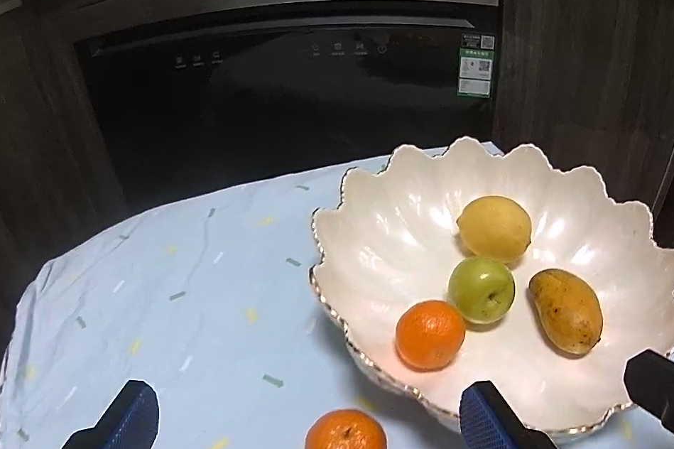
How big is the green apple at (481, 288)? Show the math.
Real span: about 4.5 cm
Endpoints: (481, 256), (481, 323)
Span in pixels = 323 - 256 = 67 px
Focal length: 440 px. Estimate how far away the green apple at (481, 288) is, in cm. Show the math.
Depth = focal length * real span / span in pixels = 440 * 4.5 / 67 = 29.6 cm
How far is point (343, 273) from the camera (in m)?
0.305
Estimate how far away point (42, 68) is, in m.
0.513
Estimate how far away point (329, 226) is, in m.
0.316
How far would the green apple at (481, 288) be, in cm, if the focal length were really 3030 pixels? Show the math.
Depth = focal length * real span / span in pixels = 3030 * 4.5 / 67 = 203.5 cm
